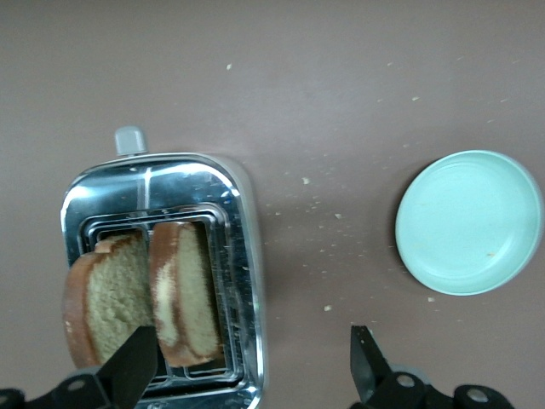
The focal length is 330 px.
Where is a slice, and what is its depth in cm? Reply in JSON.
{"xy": [180, 276], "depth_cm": 24.5}
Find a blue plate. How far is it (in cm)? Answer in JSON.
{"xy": [470, 221], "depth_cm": 45.8}
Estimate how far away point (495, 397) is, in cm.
9.3
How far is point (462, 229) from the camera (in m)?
0.459
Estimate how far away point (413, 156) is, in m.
0.447
